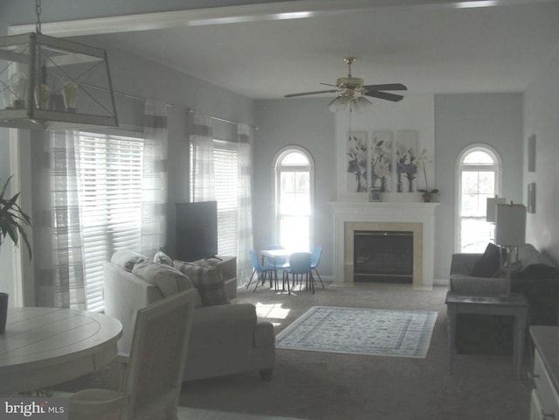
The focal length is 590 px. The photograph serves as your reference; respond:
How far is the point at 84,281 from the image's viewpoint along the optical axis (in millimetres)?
5082

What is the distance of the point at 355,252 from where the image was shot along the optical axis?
9516mm

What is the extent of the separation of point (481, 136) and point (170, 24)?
6.63 m

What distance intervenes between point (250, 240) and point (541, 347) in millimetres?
6960

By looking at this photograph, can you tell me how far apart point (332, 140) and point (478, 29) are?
14.6 feet

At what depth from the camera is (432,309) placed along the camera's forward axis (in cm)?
757

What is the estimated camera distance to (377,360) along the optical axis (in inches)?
210

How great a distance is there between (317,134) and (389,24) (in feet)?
15.0

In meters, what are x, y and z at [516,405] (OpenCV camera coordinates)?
(1.72, 1.41, 4.26)

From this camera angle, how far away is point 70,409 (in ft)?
8.38

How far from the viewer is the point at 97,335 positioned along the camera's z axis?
9.61ft

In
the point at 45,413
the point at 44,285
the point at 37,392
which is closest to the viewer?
the point at 45,413

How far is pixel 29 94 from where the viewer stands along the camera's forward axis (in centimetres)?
262

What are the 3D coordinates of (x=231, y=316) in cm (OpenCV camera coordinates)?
(-38, 82, 455)

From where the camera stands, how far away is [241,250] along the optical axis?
8.88 meters

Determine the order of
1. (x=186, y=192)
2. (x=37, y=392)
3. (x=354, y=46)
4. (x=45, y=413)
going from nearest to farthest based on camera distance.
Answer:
1. (x=45, y=413)
2. (x=37, y=392)
3. (x=354, y=46)
4. (x=186, y=192)

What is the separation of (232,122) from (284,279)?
2445 millimetres

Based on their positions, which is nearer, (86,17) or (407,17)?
(86,17)

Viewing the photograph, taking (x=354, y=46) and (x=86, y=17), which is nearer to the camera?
(x=86, y=17)

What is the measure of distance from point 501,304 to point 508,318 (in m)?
0.68

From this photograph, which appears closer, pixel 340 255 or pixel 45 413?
pixel 45 413

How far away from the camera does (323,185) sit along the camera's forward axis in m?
9.63

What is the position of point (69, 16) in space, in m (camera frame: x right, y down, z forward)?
(-1.35, -1.25, 3.79)
